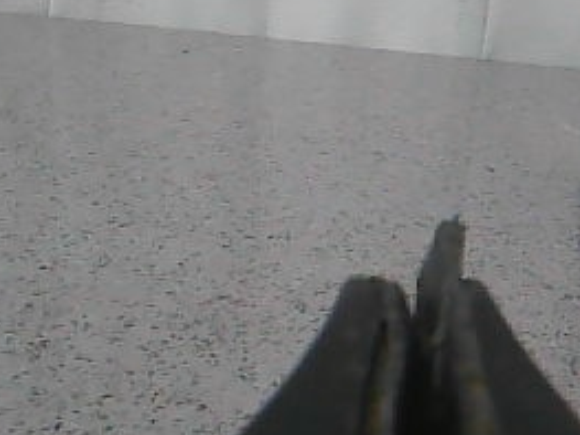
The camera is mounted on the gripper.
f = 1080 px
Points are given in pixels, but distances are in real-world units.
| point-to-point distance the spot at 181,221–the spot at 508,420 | 38 centimetres. |
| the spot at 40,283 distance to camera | 40 centimetres. |
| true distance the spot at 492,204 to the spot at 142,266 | 17 centimetres. |
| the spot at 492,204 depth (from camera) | 50 centimetres. |
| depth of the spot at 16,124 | 57 centimetres. |
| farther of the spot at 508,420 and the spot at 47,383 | The spot at 47,383. |
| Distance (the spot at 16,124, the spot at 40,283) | 19 centimetres. |
